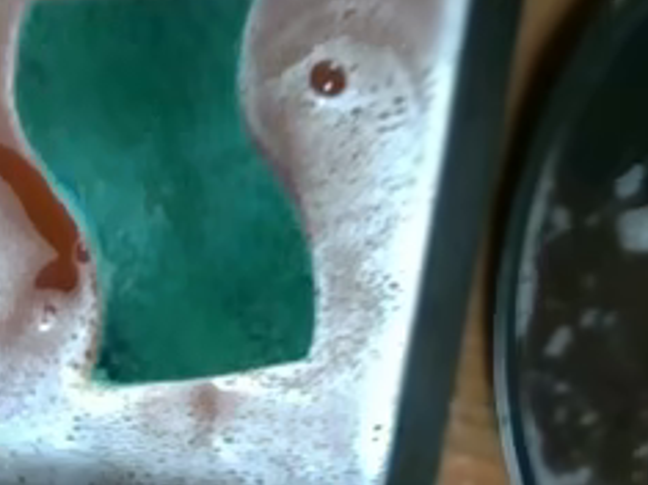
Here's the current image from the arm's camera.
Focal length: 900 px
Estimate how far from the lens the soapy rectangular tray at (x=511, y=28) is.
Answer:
Measured from the camera, the soapy rectangular tray at (x=511, y=28) is 30.0 cm away.
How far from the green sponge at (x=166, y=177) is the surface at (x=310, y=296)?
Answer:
As the crow flies, the surface at (x=310, y=296) to the green sponge at (x=166, y=177) is 5.9 cm.
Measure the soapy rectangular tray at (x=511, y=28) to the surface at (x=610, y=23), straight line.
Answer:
The distance from the soapy rectangular tray at (x=511, y=28) to the surface at (x=610, y=23) is 3.5 cm.
